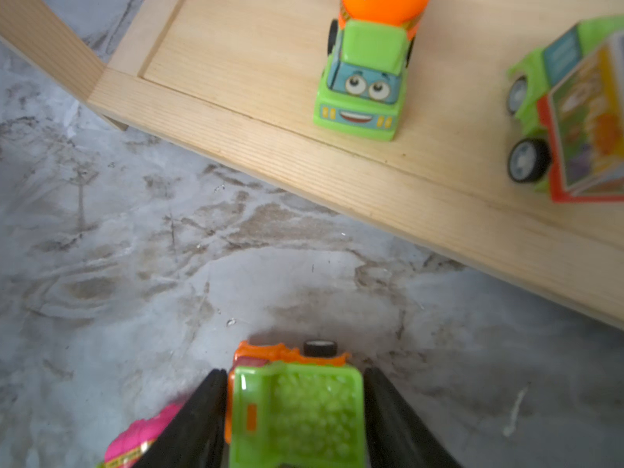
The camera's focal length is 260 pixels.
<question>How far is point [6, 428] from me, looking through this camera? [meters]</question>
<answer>It's about 0.110 m away.</answer>
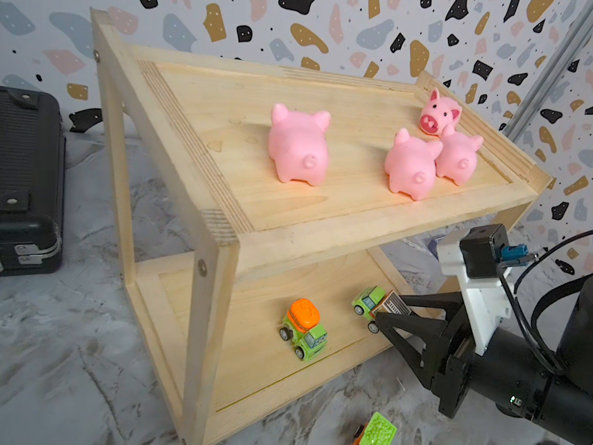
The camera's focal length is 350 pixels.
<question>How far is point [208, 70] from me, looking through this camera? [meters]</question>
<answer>It's about 0.255 m away.</answer>
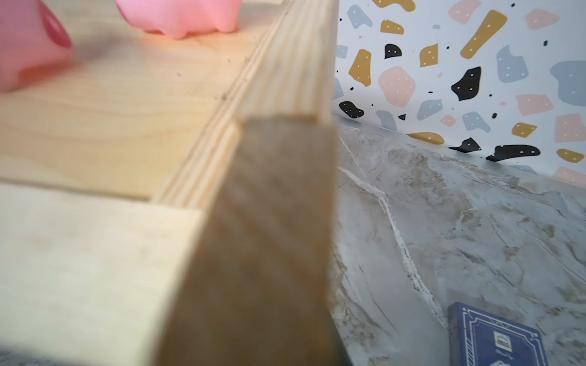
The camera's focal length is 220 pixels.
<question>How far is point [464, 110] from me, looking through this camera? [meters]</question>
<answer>It's about 0.317 m away.</answer>
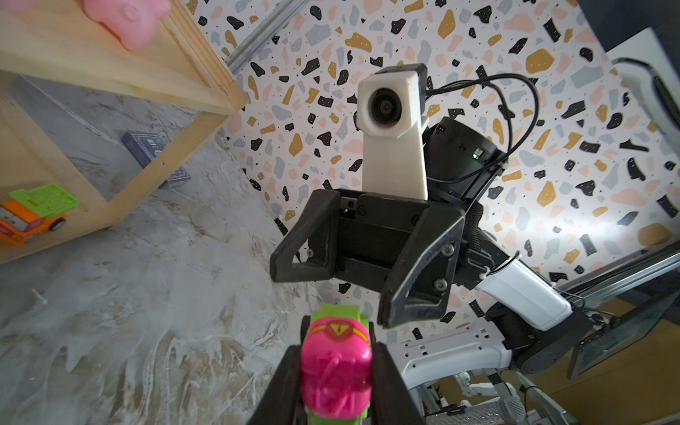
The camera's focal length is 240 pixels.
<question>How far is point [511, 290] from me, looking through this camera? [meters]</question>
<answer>It's about 0.314 m away.</answer>
